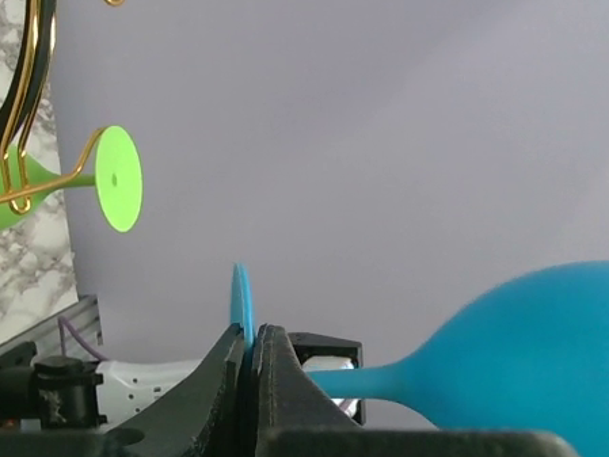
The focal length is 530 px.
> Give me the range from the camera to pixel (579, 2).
786 mm
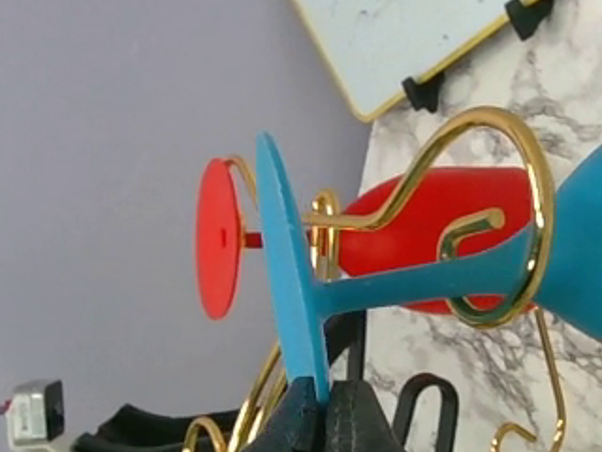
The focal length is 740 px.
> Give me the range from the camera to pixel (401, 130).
756 mm
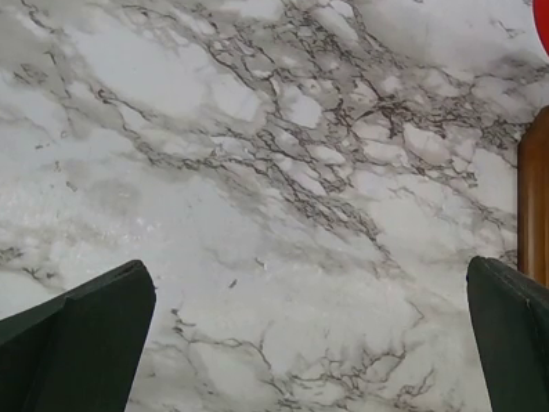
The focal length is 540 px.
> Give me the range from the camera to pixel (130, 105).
315 mm
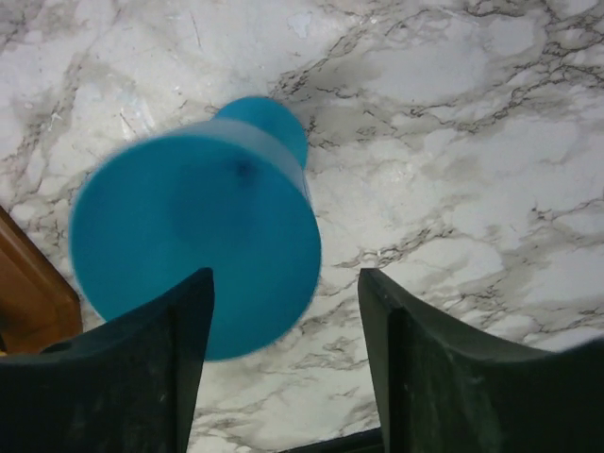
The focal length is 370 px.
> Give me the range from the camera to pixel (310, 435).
404 mm
